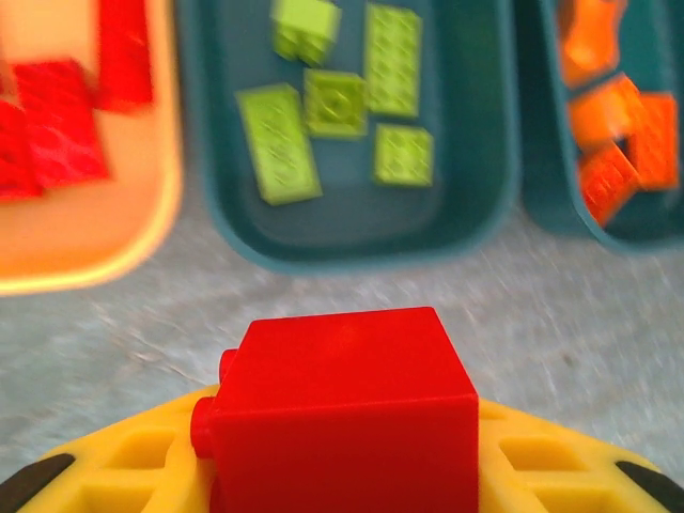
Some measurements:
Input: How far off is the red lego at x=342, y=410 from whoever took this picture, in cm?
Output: 5.6
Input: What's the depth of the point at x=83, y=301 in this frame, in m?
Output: 0.243
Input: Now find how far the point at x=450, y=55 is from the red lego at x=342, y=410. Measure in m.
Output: 0.261
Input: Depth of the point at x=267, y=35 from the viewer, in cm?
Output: 25.6
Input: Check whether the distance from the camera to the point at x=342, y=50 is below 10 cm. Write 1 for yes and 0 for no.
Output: 0
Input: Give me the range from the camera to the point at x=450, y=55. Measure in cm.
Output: 26.0
